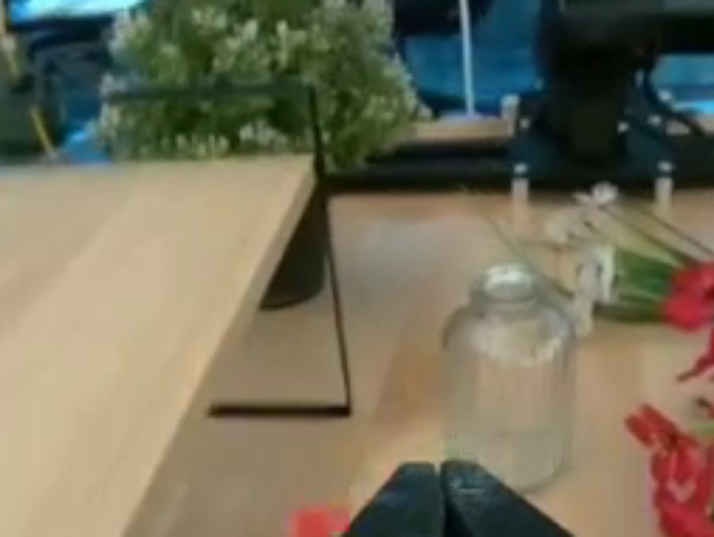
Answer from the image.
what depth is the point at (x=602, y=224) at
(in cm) 68.8 cm
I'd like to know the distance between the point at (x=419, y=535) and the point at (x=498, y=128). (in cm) 83.8 cm
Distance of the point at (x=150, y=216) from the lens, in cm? 39.0 cm
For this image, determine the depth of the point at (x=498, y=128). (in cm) 89.4 cm
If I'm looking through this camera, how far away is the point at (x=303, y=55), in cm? 52.1 cm
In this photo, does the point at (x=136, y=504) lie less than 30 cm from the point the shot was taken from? yes
